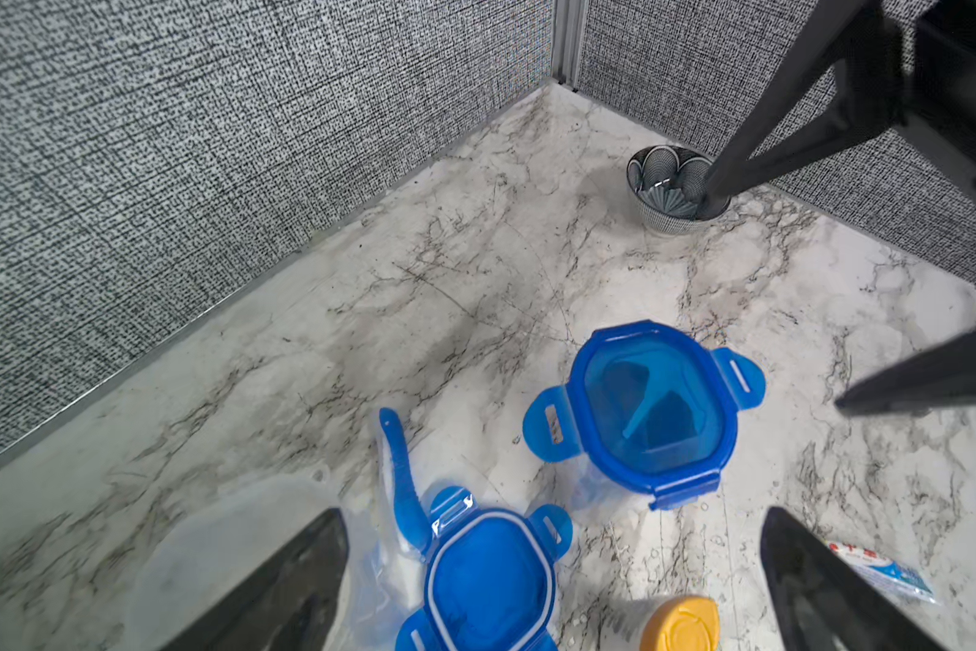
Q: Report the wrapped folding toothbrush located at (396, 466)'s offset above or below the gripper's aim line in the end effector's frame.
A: 15.0 centimeters down.
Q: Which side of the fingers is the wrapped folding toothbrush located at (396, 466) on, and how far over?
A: 10.7 centimeters left.
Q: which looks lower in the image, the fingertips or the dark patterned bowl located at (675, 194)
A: The fingertips.
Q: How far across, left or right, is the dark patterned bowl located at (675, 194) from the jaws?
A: 15.4 centimeters right.
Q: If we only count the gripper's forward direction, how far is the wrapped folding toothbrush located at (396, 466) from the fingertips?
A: ~15.0 centimeters.
